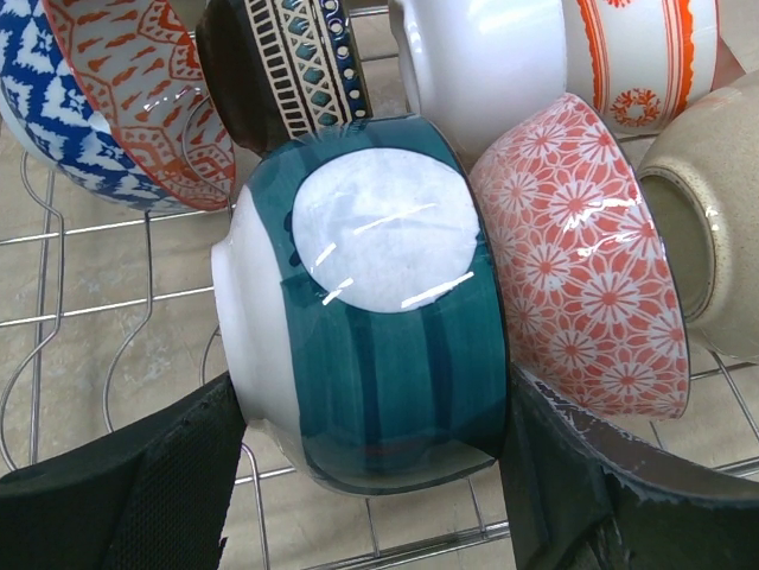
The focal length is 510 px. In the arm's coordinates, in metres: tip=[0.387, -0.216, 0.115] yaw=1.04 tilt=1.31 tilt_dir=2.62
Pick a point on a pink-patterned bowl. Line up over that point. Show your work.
Pink-patterned bowl: pixel (597, 329)
Where the gripper would land: (380, 376)
Gap right in the picture ~ 0.057 m
Gap up in the picture ~ 0.006 m
Picture right, in the arm's axes = (cos(yaw), sin(yaw)) = (cos(1.04), sin(1.04)) = (0.506, 0.862)
Picture up, in the arm's axes = (-sin(yaw), cos(yaw)) = (-0.862, 0.506)
Move = gap right * picture right + gap up * picture up = 0.057 * (0.506, 0.862) + 0.006 * (-0.862, 0.506) = (0.024, 0.052) m
Target = tip + move = (0.387, -0.216) + (0.024, 0.052) = (0.411, -0.164) m
Distance to move = sqrt(0.024**2 + 0.052**2) = 0.057 m
Lined up already (within 0.02 m)? 0.057 >= 0.02, so no
